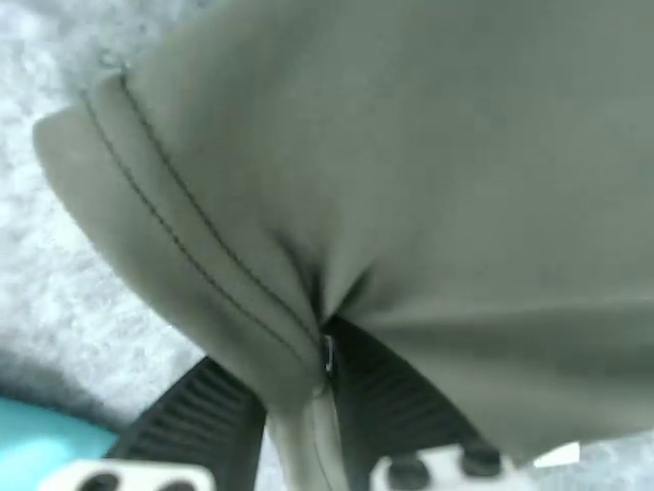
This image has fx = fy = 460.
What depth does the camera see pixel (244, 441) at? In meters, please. 0.090m.
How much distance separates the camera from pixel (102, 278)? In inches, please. 4.4in.
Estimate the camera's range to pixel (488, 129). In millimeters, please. 99mm.
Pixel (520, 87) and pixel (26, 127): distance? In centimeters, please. 10.1cm.
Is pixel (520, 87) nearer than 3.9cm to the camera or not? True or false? False.
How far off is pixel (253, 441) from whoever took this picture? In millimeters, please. 97mm.
